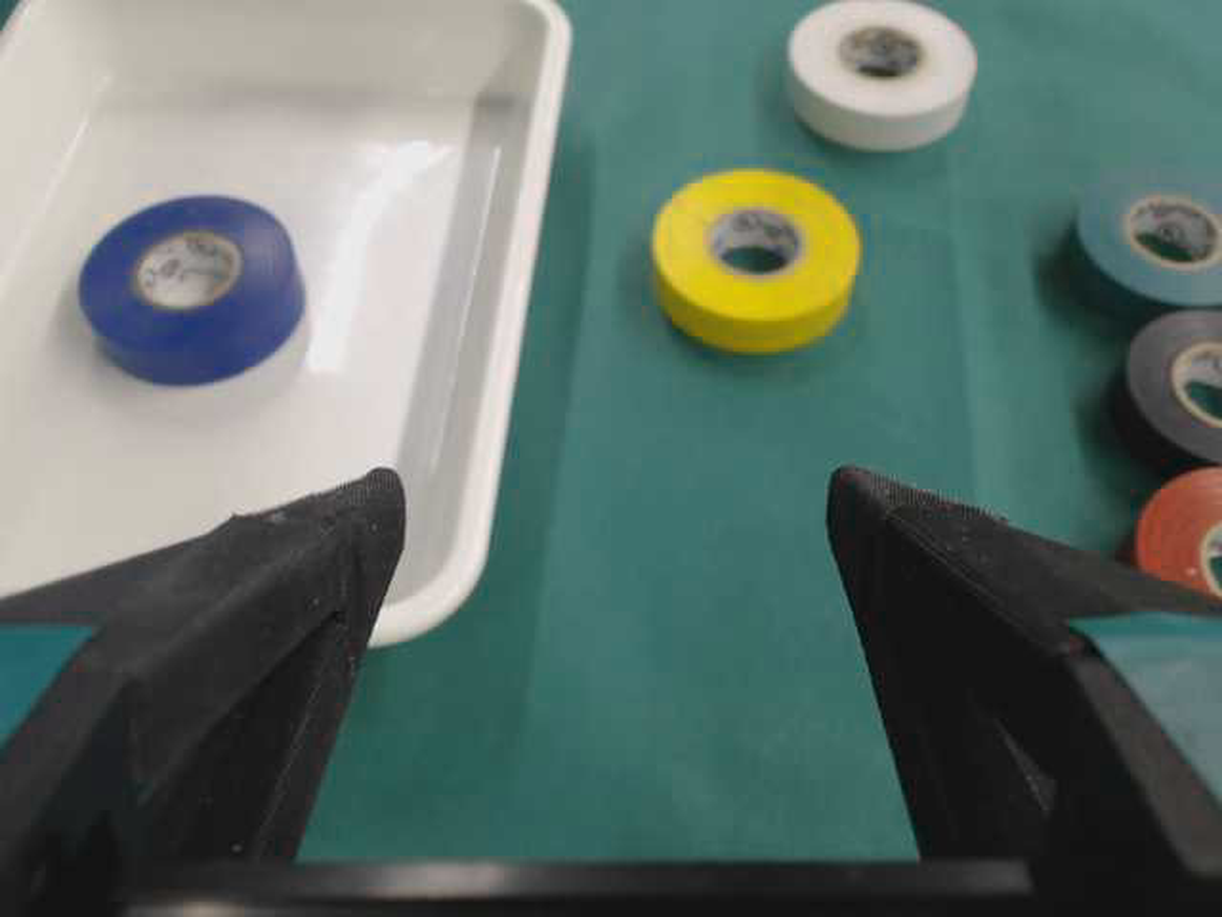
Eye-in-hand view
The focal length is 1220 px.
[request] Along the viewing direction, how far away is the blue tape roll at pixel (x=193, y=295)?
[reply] 0.438 metres
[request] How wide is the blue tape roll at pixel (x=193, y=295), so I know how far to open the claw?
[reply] 0.072 metres
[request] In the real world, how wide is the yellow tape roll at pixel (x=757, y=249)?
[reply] 0.072 metres
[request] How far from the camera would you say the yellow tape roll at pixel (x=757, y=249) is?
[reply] 0.463 metres
